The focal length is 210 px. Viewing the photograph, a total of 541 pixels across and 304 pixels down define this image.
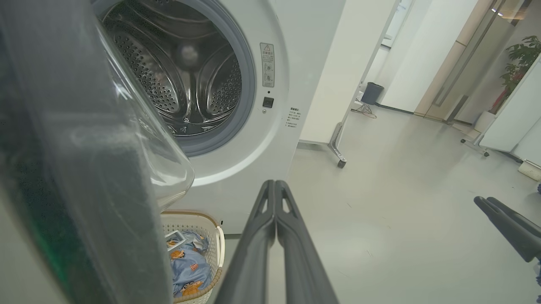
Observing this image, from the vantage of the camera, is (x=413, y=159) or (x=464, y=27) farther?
(x=464, y=27)

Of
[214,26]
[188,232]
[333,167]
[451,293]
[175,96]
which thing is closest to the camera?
[214,26]

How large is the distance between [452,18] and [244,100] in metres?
3.573

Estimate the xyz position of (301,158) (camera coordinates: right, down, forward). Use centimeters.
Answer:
(19.1, 6.7, 125.3)

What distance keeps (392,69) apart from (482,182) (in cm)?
199.4

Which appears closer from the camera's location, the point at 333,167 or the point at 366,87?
the point at 333,167

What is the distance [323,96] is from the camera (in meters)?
1.164

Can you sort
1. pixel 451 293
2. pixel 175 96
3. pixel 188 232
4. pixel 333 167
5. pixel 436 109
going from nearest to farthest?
1. pixel 175 96
2. pixel 188 232
3. pixel 451 293
4. pixel 333 167
5. pixel 436 109

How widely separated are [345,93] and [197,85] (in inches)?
37.53

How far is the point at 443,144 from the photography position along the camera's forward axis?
2.269m

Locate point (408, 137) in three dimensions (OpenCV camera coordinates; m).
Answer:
(1.430, -0.094, 2.156)

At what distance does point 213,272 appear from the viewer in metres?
0.492

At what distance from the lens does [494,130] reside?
241.0 centimetres

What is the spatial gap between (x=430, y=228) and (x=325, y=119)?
0.747 meters

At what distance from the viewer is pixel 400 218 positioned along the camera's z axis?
97.4 cm

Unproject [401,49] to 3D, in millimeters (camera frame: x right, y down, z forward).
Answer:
(1831, -1359, 2886)

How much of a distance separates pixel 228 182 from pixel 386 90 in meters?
3.280

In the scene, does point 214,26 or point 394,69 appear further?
point 394,69

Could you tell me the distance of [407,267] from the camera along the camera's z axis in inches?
29.02

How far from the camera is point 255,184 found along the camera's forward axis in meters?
0.552

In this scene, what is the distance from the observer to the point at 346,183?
1.134 metres

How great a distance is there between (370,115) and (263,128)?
245.1 cm

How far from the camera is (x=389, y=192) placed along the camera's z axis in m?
1.160
